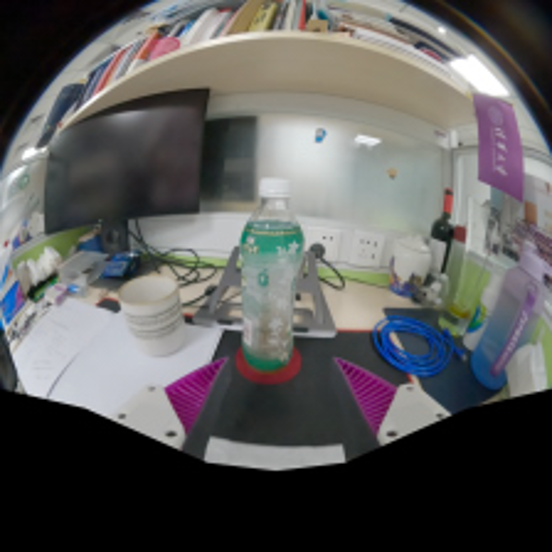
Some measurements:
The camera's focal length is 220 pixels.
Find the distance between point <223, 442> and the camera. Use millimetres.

152

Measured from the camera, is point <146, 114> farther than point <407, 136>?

no

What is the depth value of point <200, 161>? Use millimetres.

413

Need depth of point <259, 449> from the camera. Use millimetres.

149

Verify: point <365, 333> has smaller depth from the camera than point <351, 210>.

yes

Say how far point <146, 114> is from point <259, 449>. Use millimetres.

633

